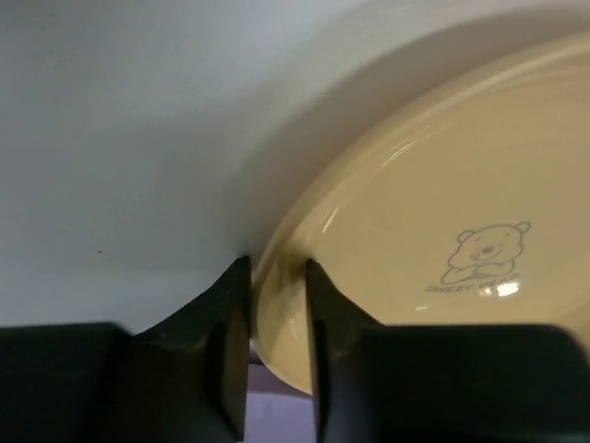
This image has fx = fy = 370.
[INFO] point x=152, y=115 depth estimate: 104 mm
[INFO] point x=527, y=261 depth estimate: 164 mm
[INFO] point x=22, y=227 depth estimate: 126 mm
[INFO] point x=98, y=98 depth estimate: 99 mm
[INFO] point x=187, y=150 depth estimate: 113 mm
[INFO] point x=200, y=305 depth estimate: 96 mm
